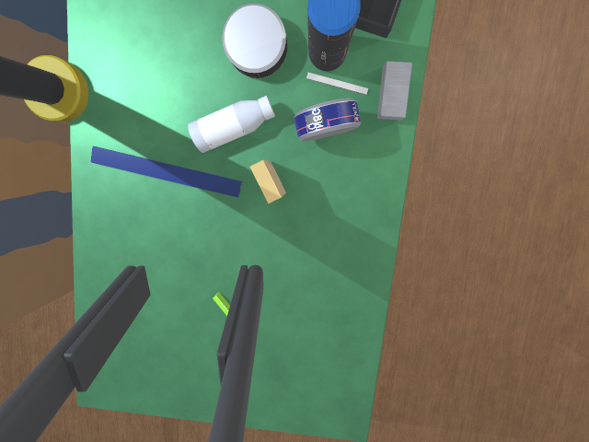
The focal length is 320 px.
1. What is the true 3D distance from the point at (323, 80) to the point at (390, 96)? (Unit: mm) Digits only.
97
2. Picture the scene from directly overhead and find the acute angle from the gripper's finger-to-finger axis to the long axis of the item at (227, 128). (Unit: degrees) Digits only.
22
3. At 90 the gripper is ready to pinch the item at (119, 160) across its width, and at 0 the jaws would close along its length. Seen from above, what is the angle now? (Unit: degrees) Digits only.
13
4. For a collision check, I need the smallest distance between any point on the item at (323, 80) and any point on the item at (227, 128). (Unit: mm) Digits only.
62
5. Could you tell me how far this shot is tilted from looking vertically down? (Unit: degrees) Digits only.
10
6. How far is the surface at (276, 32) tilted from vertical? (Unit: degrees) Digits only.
89
